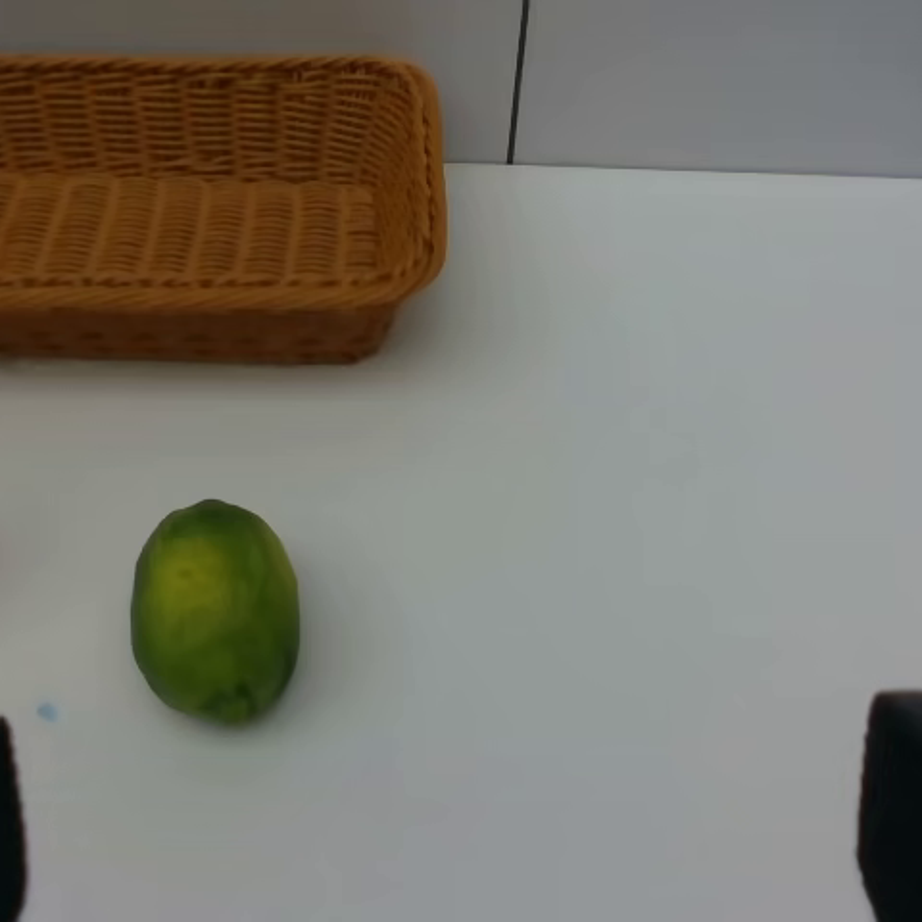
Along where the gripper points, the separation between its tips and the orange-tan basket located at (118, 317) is 403 mm.
